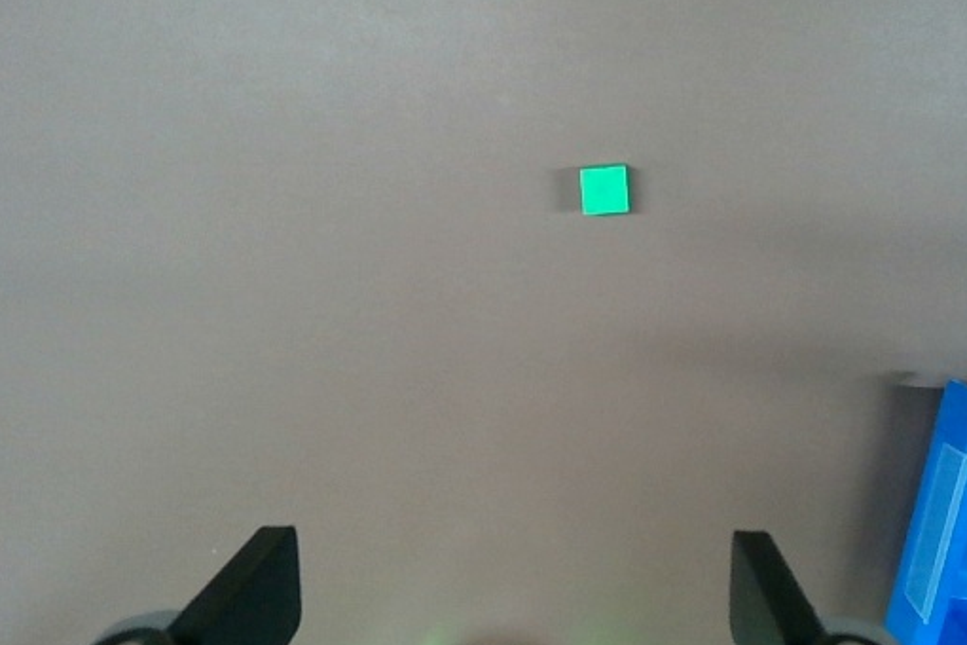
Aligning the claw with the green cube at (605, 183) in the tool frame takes 0.04 m right and 0.12 m up.
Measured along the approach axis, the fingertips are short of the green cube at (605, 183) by 0.42 m.
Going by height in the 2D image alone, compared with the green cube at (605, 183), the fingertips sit lower.
